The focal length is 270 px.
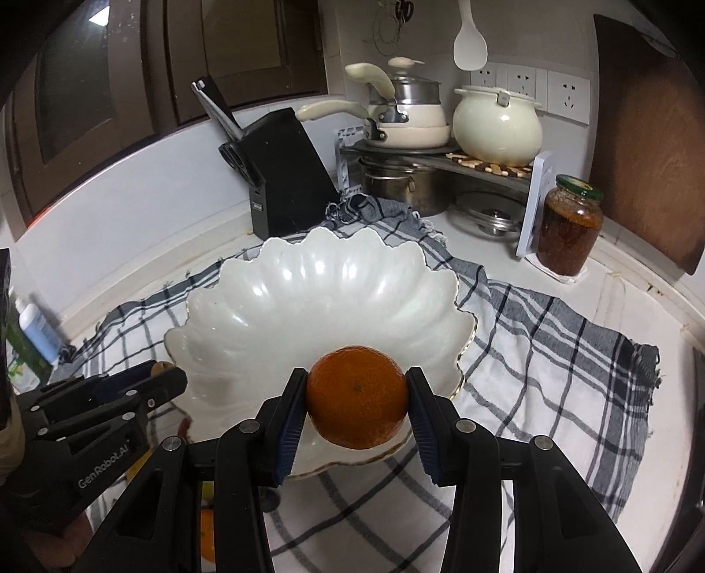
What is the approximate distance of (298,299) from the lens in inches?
12.97

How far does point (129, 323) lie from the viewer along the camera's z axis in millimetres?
335

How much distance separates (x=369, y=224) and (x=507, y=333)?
0.311 meters

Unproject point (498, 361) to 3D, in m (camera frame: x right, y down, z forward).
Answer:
(0.145, 0.060, 0.248)

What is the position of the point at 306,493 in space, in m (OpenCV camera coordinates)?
(-0.040, 0.150, 0.174)

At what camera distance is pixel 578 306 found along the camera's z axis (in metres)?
0.293

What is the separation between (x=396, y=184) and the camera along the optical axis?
0.458 metres

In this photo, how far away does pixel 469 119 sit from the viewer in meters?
0.328

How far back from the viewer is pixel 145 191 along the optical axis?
0.349 meters

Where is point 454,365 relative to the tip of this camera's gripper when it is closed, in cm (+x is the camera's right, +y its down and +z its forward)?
(7.2, 1.0, 6.0)

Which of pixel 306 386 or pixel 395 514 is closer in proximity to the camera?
pixel 306 386

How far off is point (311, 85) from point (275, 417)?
69.2cm

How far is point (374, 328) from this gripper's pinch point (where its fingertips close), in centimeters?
16.5

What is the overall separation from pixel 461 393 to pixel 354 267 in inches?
7.42

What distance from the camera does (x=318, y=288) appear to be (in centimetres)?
33.5

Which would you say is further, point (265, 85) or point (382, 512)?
point (265, 85)

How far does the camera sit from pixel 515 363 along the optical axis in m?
0.241

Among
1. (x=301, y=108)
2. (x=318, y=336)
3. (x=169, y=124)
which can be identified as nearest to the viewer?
(x=318, y=336)

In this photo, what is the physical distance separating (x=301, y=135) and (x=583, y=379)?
52.1 centimetres

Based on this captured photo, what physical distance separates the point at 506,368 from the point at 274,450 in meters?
0.248

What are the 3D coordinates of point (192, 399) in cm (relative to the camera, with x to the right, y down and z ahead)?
(-13.8, 8.1, 18.8)

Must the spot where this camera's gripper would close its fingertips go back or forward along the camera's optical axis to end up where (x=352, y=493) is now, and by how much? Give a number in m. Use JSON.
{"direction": "forward", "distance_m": 0.043}

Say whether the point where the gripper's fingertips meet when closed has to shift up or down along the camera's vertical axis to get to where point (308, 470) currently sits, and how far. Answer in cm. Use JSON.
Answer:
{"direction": "down", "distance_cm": 6.2}

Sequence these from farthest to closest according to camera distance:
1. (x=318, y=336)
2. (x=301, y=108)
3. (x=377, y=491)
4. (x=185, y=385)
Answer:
1. (x=301, y=108)
2. (x=318, y=336)
3. (x=377, y=491)
4. (x=185, y=385)

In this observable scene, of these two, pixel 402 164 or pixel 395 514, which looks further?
pixel 402 164

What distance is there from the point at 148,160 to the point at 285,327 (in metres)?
0.398

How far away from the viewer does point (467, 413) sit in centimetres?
21.3
